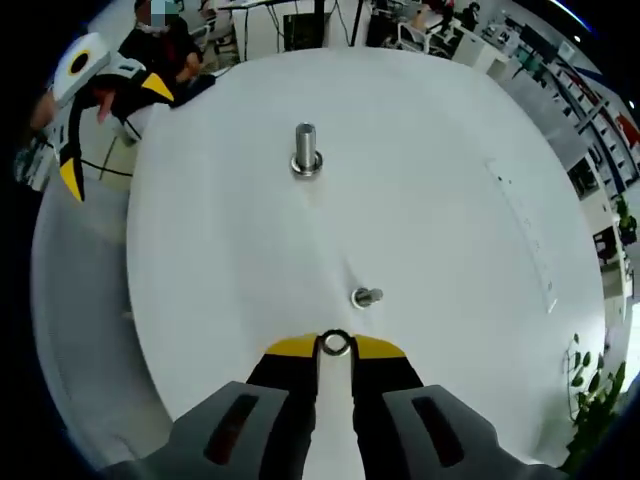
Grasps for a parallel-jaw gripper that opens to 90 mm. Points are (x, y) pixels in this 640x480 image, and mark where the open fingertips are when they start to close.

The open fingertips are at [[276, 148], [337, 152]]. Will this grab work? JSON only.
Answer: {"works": true}

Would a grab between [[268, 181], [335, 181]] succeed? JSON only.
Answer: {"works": false, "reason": "misses"}

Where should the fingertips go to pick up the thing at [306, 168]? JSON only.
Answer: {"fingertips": [[286, 151], [326, 150]]}

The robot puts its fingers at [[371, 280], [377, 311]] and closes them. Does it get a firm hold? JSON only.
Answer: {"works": true}

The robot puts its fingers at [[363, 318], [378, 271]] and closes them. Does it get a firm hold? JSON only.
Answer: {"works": false, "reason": "slips"}

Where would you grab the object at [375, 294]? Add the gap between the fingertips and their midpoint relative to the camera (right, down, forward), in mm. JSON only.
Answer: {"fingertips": [[349, 281], [392, 306]], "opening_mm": 49, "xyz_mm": [42, 48, 198]}

